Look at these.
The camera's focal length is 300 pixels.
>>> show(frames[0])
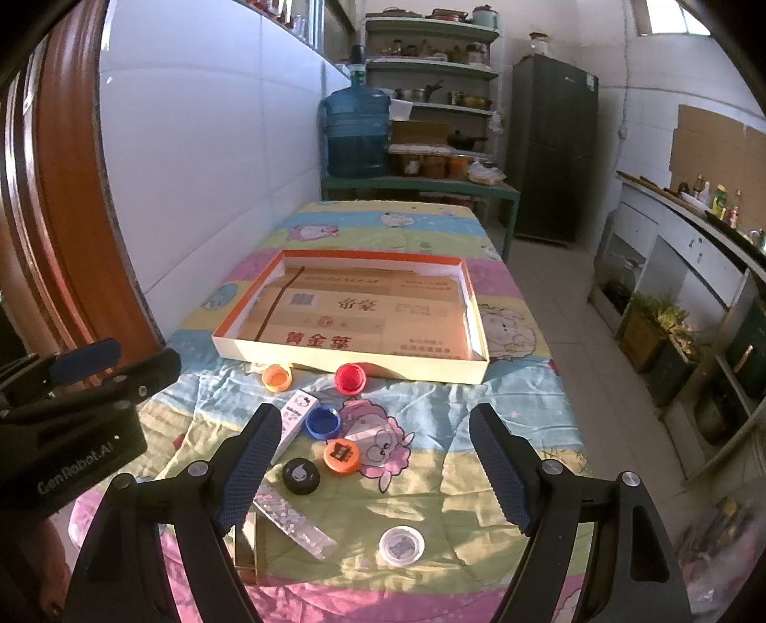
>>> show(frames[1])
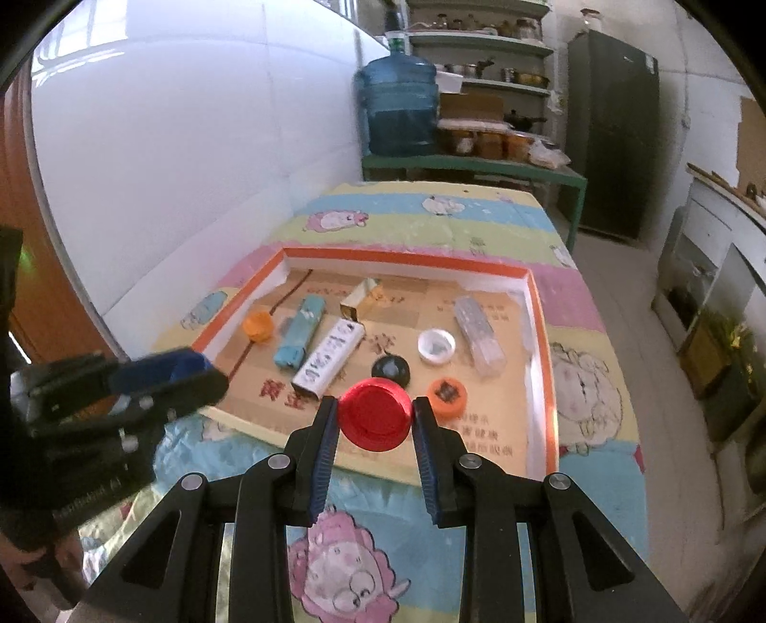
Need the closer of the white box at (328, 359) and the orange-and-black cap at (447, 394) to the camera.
The orange-and-black cap.
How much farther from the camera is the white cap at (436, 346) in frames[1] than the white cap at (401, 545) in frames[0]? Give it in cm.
6.9 cm.
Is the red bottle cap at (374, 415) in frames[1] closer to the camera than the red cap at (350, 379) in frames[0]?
Yes.
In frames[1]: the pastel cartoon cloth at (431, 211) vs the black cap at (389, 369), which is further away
The pastel cartoon cloth.
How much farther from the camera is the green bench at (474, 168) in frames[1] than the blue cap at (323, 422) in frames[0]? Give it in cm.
59.3 cm.
